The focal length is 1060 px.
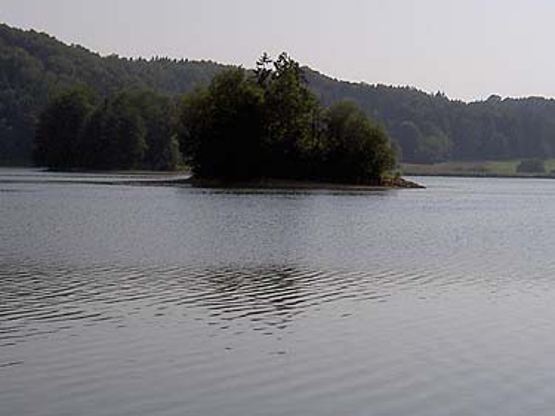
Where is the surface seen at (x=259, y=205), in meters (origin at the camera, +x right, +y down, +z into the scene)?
(-1.17, -0.20, 71.29)

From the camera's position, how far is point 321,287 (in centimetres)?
2747

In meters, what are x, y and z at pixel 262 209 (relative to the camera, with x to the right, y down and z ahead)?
(-0.90, 0.09, 65.65)

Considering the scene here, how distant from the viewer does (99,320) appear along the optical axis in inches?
823

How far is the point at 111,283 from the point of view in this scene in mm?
27023

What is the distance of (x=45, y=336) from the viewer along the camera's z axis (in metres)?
19.0

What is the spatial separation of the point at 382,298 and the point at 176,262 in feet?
30.2

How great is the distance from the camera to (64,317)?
69.6 feet

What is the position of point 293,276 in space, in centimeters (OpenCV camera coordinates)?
(47, 193, 3009)

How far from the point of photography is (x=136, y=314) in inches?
859

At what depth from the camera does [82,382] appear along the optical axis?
15.2m

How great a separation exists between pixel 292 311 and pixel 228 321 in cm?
210

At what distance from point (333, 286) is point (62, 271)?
7.53 metres

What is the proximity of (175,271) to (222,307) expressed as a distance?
721 centimetres

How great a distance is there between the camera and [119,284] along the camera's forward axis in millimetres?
26762

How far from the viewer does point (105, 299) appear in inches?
942
